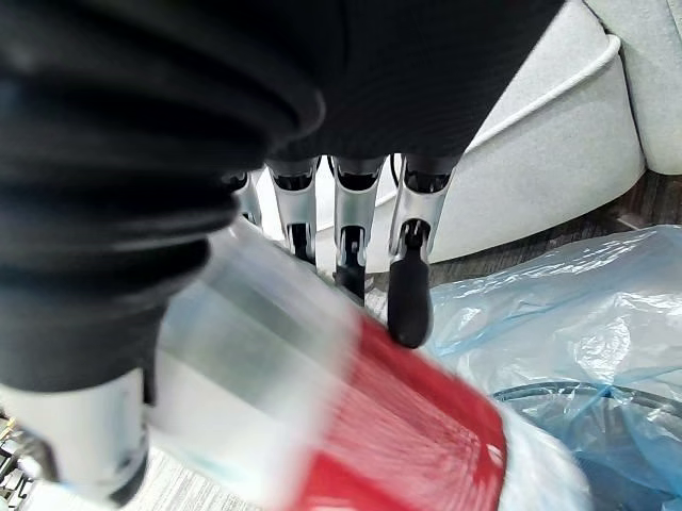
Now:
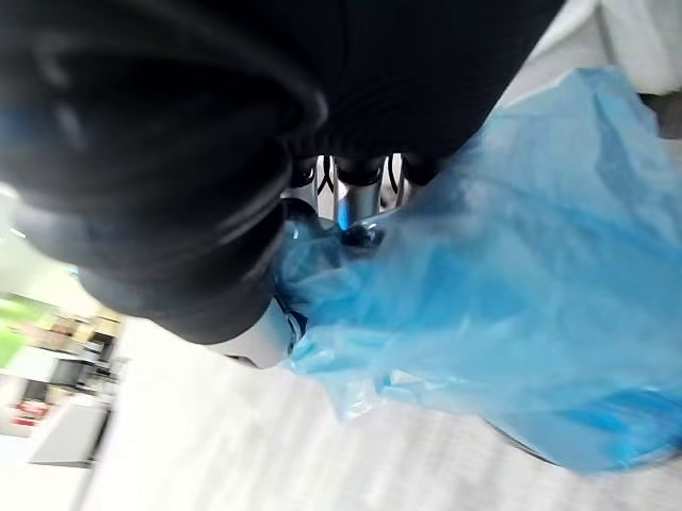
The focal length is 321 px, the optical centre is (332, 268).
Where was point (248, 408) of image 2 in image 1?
out of view
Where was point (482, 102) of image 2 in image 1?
on the gripper
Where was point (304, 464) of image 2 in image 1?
out of view
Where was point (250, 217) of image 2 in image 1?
on the gripper
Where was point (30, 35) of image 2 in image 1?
on the gripper
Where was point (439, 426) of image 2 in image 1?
out of view
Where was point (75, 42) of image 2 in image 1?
on the gripper
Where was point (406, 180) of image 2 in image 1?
on the gripper
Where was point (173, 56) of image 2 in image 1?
on the gripper
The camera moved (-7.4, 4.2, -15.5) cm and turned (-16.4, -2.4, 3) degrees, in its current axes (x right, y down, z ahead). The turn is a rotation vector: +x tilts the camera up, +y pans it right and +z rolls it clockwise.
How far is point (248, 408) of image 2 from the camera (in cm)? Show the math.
In image 1: out of view, so can't triangulate
Depth by eye: about 113.7 cm
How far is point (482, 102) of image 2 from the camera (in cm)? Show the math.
In image 1: it moves with the camera, so can't triangulate
Depth by eye: about 6.5 cm
